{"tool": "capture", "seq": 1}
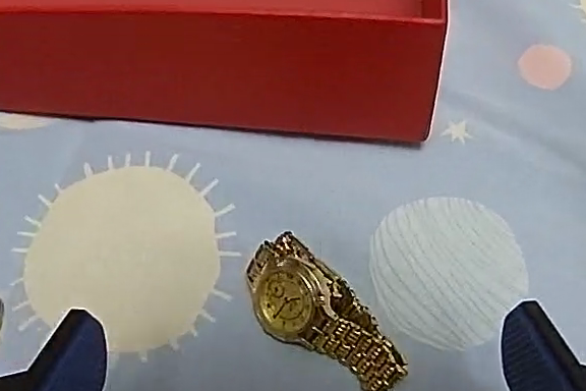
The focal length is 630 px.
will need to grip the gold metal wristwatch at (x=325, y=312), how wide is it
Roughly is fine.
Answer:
2 centimetres
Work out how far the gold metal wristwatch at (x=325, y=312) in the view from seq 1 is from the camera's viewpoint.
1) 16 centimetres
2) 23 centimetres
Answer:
1)
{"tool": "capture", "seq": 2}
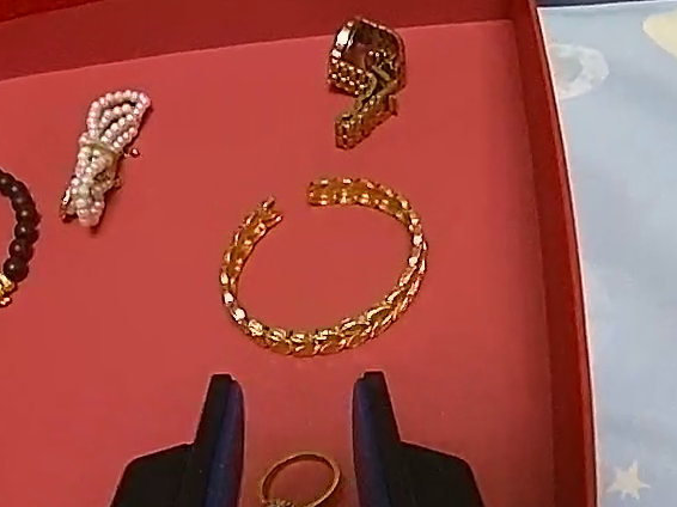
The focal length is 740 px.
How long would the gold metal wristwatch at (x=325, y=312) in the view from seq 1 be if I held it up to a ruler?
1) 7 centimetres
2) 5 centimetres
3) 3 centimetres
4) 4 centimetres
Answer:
2)
